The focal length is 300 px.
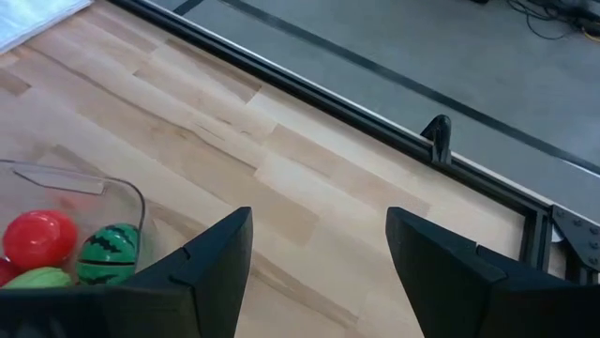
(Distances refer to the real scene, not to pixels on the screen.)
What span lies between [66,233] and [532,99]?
2236 millimetres

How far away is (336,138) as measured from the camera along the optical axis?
41.3 centimetres

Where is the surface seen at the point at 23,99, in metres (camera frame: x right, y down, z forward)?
(-0.353, -0.087, 0.388)

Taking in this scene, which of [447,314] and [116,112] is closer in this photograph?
[447,314]

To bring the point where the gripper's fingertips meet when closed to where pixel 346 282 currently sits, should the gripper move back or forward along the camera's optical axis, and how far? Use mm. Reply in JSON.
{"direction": "forward", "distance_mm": 216}

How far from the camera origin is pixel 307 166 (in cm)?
38.9

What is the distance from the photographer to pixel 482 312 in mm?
61

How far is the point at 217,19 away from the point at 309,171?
1.750m

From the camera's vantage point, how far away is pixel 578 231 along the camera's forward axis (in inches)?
14.23

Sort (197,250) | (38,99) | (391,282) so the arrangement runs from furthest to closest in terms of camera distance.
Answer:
(38,99) → (391,282) → (197,250)

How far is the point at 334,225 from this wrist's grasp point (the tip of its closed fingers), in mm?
253

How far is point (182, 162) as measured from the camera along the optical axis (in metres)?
0.371

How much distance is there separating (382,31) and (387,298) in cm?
193.3

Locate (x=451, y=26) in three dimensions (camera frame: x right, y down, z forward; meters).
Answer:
(1.023, -0.938, 2.035)

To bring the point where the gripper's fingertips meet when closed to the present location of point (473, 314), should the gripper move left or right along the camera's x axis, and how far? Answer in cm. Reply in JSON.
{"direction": "right", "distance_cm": 2.6}

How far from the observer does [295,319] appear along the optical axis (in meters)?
0.303

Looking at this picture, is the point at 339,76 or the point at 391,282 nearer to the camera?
the point at 391,282

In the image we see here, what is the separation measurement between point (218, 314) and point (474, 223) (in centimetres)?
38.8

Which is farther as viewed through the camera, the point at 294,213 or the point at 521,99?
the point at 521,99

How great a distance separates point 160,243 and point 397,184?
0.287 metres

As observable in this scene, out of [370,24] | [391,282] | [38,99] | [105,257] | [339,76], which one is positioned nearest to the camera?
[105,257]

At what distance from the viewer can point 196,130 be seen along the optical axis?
39.5 cm

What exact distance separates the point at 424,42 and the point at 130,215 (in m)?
2.041

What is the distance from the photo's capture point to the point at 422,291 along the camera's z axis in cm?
8.3

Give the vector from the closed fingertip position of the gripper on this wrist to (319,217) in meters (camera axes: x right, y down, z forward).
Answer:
(0.013, 0.040, 0.248)

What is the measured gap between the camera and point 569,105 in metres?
1.787

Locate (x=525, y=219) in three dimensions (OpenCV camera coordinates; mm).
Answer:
(288, 67, 385)
